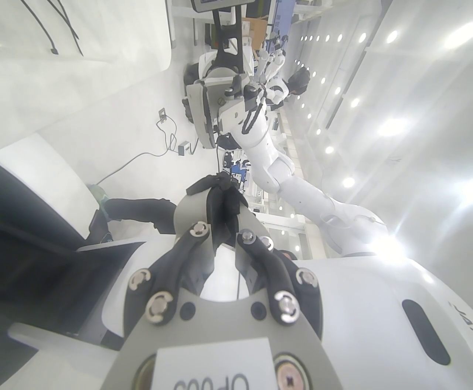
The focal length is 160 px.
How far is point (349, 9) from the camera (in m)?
4.52
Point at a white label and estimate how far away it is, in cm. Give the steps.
Location: (242, 365)
Endpoints: (155, 363), (273, 363)
Size in pixels = 273 − 155 = 118 px
Real size ≈ 3.4 cm
Depth = focal length × real size / size in pixels = 160 × 3.4 / 118 = 4.6 cm
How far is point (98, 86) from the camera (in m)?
0.24
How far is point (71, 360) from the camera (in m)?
0.26
